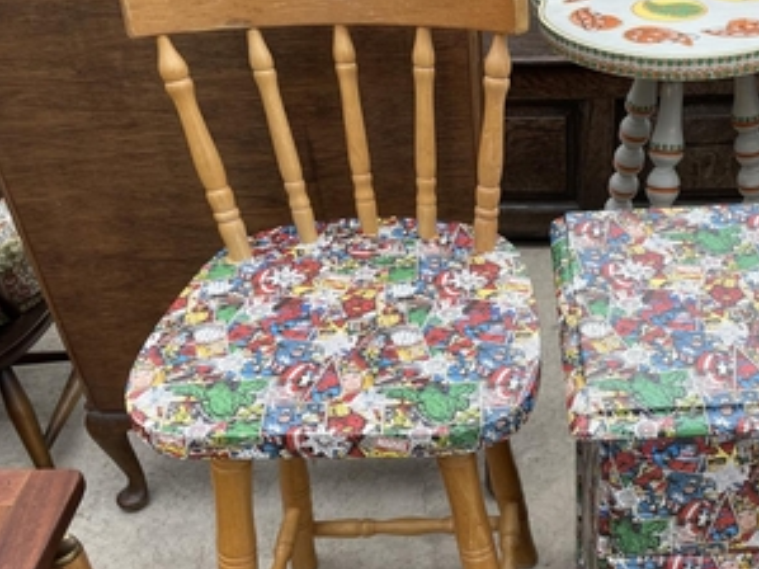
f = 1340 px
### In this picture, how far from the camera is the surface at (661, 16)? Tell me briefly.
The surface at (661, 16) sits about 172 centimeters away.

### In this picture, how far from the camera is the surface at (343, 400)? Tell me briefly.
The surface at (343, 400) sits about 124 centimeters away.

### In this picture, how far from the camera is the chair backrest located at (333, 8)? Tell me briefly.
The chair backrest located at (333, 8) sits about 133 centimeters away.

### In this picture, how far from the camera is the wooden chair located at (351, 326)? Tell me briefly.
The wooden chair located at (351, 326) sits about 133 centimeters away.

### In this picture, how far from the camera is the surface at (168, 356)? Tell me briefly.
The surface at (168, 356) sits about 130 centimeters away.

